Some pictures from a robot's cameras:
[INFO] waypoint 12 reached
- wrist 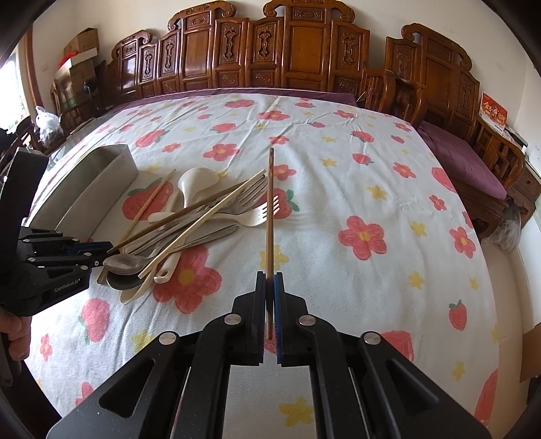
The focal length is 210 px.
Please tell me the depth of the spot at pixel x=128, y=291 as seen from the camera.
14.6 centimeters

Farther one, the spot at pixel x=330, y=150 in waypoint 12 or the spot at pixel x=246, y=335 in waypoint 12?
The spot at pixel x=330, y=150 in waypoint 12

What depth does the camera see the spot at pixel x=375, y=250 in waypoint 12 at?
19.4 centimeters

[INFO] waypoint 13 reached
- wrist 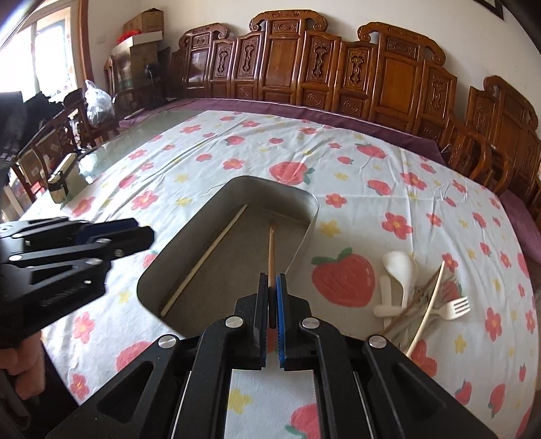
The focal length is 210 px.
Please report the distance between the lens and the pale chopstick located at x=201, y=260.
24.7 centimeters

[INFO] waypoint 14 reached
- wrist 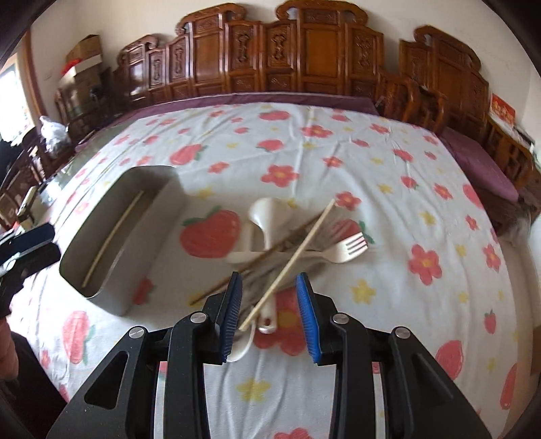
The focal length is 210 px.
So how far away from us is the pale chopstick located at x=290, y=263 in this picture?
20.4 centimeters

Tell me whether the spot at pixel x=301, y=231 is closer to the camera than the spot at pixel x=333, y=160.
Yes

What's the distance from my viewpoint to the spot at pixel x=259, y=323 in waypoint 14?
17.0 centimeters

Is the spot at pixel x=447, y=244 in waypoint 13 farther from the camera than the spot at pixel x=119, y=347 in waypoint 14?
Yes

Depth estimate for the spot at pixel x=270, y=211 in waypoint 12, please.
16.4 centimeters

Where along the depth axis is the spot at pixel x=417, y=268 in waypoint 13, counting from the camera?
22.0 centimeters

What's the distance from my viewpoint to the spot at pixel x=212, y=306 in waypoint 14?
8.7 centimeters

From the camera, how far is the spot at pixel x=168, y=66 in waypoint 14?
102.2 centimeters

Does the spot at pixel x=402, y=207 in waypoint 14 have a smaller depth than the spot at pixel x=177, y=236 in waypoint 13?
No

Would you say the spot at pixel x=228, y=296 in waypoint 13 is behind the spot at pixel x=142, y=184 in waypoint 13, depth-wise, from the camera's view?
No

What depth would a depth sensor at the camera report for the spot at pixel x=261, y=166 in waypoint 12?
28.2 centimeters

